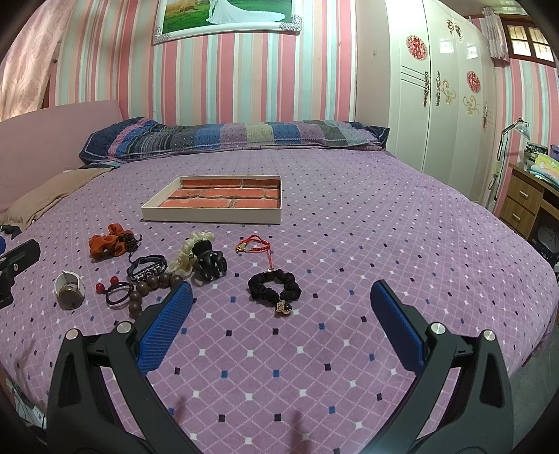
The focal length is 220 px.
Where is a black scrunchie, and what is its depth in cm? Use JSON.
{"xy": [259, 290], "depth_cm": 26.1}
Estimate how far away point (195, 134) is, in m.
1.214
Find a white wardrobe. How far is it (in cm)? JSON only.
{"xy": [441, 123], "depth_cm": 126.1}
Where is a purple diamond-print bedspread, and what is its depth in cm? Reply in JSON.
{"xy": [313, 380], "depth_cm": 17.4}
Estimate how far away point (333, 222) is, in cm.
46.3
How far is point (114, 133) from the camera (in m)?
1.197
